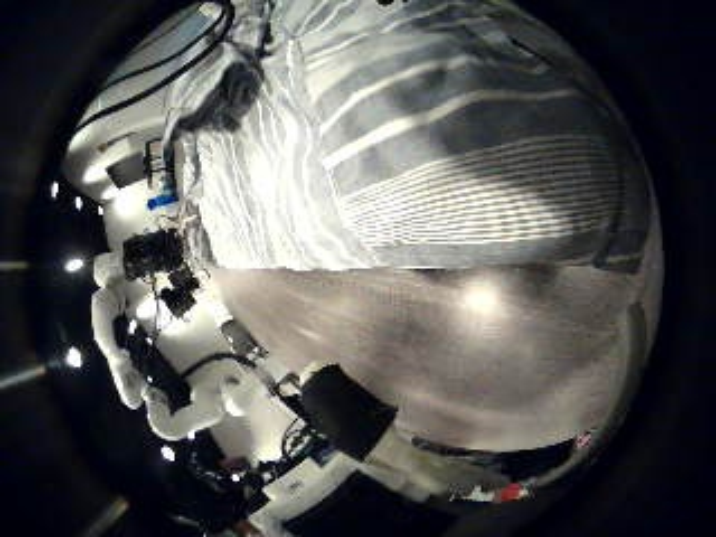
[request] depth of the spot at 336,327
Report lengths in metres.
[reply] 0.175 m
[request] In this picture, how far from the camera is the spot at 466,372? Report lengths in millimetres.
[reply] 106 mm
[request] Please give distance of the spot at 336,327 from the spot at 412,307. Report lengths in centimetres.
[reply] 9.4 cm
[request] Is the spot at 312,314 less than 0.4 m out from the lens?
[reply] yes
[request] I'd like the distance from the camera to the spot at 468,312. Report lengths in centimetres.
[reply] 9.0 cm
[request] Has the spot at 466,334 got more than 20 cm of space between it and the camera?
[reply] no
